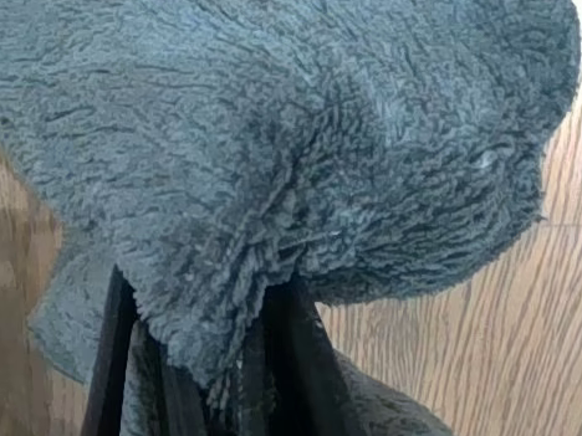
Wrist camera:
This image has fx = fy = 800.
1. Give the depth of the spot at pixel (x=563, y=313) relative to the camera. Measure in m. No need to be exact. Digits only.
0.51
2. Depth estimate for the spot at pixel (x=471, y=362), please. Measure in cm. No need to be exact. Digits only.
51
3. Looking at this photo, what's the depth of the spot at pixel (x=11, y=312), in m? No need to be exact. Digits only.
0.48
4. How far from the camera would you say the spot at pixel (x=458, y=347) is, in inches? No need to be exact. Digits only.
20
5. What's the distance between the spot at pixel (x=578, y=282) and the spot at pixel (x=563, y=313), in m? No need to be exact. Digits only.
0.02
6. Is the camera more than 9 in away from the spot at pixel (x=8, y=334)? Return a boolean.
true
